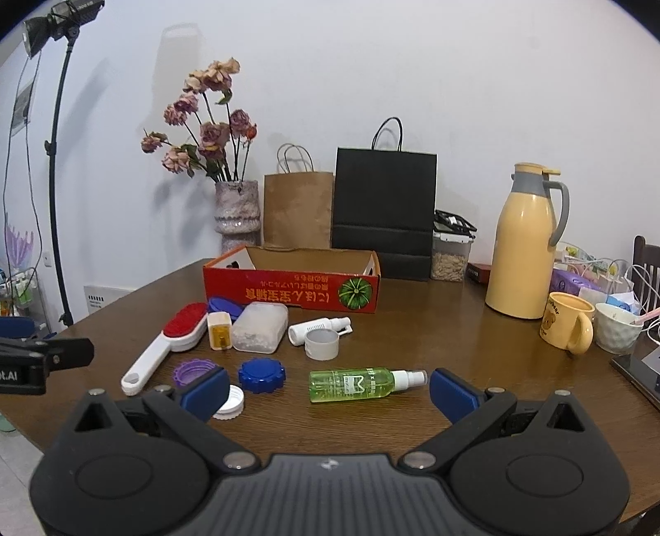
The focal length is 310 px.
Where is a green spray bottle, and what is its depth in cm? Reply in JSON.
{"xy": [363, 384], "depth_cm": 30.9}
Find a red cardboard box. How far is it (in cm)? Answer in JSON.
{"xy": [289, 288], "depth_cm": 55.1}
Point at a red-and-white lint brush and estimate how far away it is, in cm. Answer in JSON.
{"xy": [165, 346], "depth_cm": 36.5}
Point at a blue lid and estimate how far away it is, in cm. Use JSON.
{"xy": [262, 373], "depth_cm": 33.2}
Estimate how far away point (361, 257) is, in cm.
75.1
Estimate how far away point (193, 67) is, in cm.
76.6
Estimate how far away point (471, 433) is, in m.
0.064
